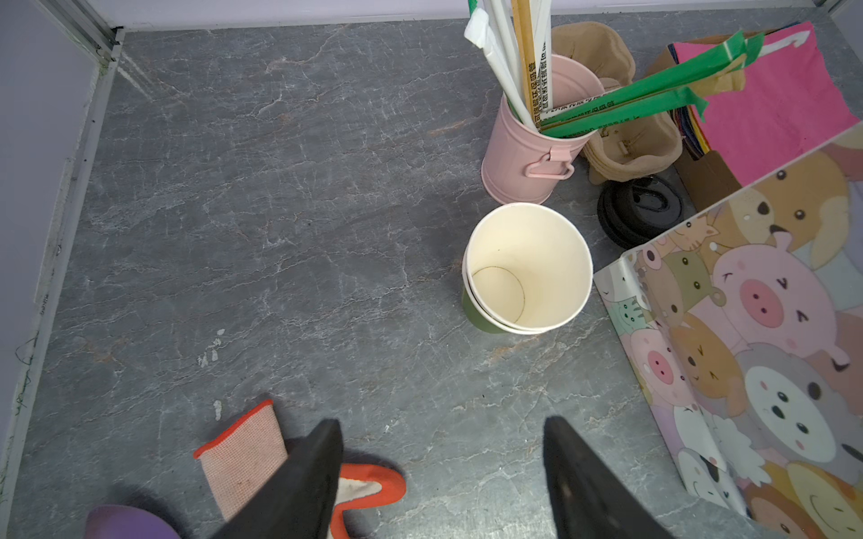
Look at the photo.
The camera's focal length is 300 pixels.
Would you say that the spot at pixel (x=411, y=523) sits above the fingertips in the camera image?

No.

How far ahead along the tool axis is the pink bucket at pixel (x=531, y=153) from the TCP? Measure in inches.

9.1 in.

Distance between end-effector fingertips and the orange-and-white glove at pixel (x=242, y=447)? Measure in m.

0.253 m.

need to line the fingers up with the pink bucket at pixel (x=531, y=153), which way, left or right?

Right.

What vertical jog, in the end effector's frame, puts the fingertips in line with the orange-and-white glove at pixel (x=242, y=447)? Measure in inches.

6.3 in down.

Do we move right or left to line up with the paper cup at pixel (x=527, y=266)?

Right.

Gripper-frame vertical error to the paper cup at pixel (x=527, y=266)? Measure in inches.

1.7 in down.

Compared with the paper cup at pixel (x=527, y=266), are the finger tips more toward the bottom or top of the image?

Bottom.

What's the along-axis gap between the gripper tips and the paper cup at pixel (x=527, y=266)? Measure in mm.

195 mm.

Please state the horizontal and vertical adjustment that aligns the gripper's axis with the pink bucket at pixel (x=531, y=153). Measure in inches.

3.5 in right; 1.9 in up.

